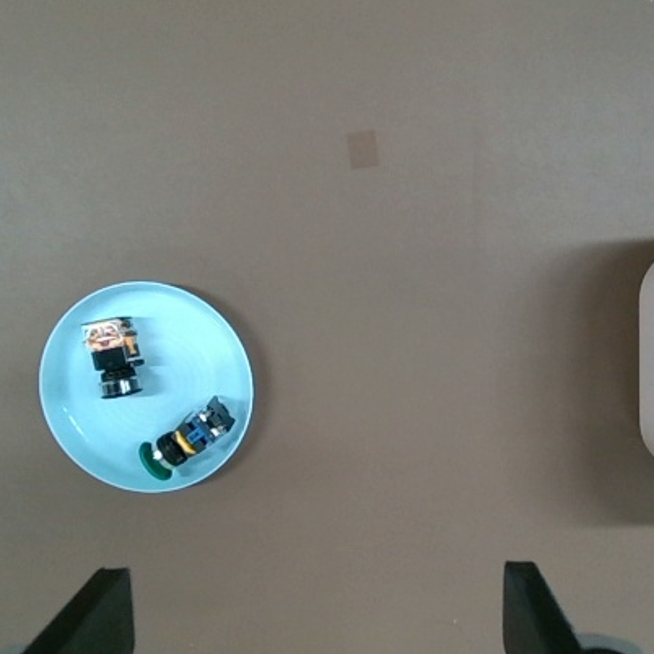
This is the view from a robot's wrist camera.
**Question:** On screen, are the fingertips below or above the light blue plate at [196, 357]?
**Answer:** Below

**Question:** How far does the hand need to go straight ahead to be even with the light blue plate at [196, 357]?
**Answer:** 391 millimeters

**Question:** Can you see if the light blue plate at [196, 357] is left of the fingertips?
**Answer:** Yes

